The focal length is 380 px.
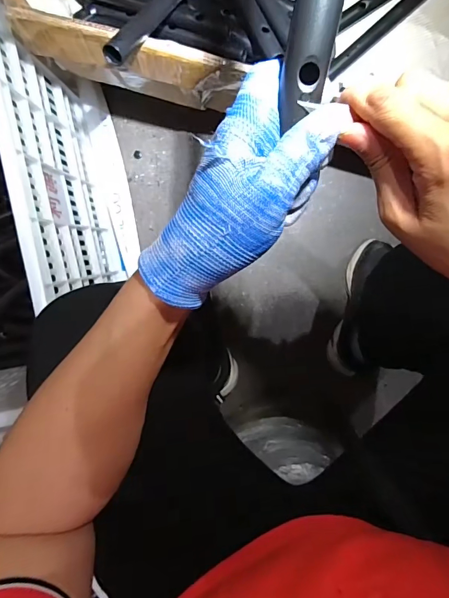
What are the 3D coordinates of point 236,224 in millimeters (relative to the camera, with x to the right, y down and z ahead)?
(6, -36, 177)

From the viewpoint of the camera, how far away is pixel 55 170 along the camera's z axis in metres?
0.56

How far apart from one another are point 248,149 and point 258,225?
0.04 meters

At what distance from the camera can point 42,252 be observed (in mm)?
465

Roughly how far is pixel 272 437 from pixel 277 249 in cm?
33.5

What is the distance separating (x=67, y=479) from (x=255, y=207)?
0.643 feet

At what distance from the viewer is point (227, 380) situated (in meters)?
0.72

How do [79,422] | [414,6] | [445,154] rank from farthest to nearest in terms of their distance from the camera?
[414,6]
[79,422]
[445,154]

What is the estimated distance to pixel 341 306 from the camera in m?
0.75

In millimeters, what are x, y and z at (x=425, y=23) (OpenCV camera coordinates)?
(302, -412, 517)

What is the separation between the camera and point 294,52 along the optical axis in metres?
0.17

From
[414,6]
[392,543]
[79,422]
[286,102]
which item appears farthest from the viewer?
[414,6]

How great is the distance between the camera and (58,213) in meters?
0.56

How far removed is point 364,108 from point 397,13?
503 mm

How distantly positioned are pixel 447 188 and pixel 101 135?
67.8 centimetres

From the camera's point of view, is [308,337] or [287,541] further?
[308,337]

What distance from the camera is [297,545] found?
30.6 centimetres

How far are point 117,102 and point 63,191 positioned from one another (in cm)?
25.2

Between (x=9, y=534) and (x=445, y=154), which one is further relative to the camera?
(x=9, y=534)

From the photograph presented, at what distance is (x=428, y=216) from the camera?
6.76 inches

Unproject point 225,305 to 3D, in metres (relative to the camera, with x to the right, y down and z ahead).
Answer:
(0.003, 0.009, 0.753)

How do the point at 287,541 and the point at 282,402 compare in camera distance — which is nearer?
the point at 287,541

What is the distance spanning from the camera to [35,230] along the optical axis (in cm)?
45.8
